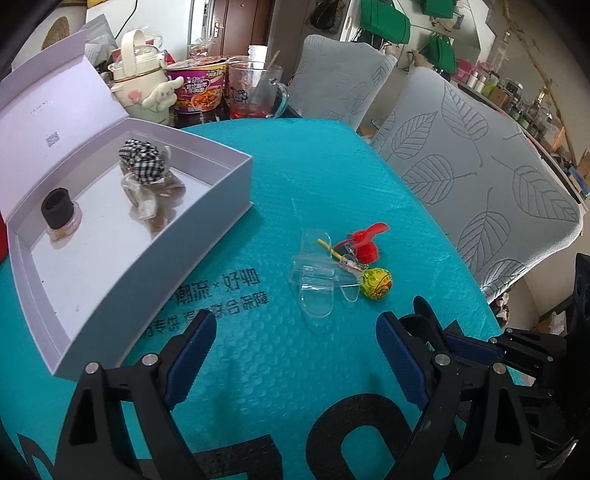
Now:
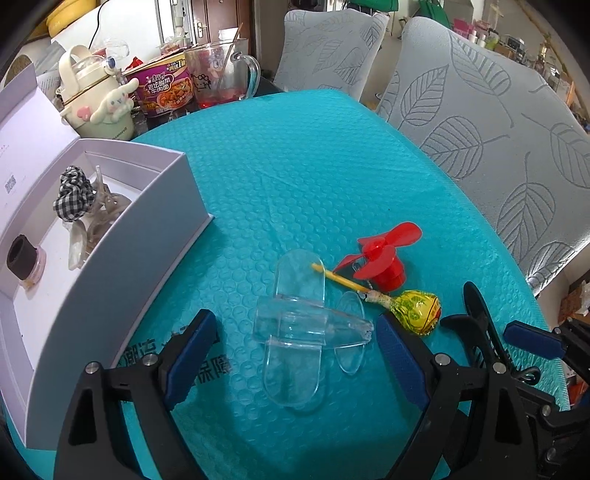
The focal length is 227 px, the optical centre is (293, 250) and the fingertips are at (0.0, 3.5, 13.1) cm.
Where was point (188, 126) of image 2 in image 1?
[227, 131]
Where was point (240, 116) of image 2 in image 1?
[270, 132]
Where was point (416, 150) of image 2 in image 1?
[398, 178]
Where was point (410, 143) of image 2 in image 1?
[394, 173]
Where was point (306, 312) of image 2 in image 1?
[320, 266]
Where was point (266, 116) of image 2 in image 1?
[290, 136]
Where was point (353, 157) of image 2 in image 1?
[351, 177]
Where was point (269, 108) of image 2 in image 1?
[292, 130]
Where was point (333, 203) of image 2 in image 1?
[336, 206]
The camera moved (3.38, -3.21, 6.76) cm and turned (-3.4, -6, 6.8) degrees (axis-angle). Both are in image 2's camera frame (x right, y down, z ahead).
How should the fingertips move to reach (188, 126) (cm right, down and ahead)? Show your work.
Same point in image 1: (227, 131)
Lens distortion: too large to triangulate
Depth by eye ~ 21.3 cm
Right of the camera ~ -12.2 cm
Down from the camera ~ -14.2 cm
From the fingertips = (right, down, depth) - fingertips = (-12.2, -14.2, 21.3) - (0.0, 3.5, 13.1) = (-12.2, -17.7, 8.2) cm
Between the fingers? no
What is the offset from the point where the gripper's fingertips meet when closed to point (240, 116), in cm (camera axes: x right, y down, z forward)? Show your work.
Same point in image 1: (270, 132)
Lens distortion: too large to triangulate
Depth by eye ~ 21.6 cm
Right of the camera ~ -6.0 cm
Down from the camera ~ -14.9 cm
From the fingertips = (right, down, depth) - fingertips = (-6.0, -14.9, 21.6) - (0.0, 3.5, 13.1) = (-6.0, -18.4, 8.5) cm
Between the fingers? no
